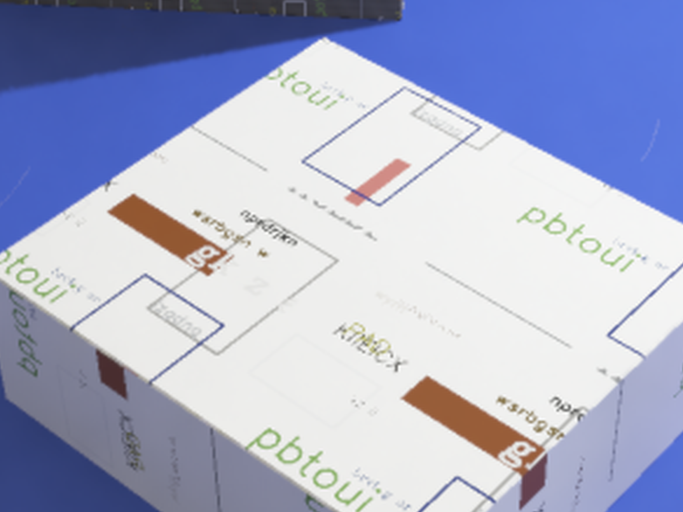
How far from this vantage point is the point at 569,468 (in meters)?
0.573

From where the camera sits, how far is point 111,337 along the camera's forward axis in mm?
591

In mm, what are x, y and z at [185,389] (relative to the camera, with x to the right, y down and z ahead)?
(-49, 42, 574)

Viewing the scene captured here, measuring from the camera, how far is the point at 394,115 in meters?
0.671

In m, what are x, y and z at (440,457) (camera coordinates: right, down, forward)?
(0.030, 0.061, 0.551)

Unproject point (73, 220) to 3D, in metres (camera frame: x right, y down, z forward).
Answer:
(-0.092, -0.012, 0.632)

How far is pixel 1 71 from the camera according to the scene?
80.4cm

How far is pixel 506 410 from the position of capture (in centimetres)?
56.4

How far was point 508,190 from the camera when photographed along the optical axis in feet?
2.098

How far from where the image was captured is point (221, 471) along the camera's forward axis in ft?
1.883

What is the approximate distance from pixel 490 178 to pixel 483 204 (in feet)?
0.046

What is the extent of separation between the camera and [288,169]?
65.0 centimetres

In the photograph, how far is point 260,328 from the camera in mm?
592
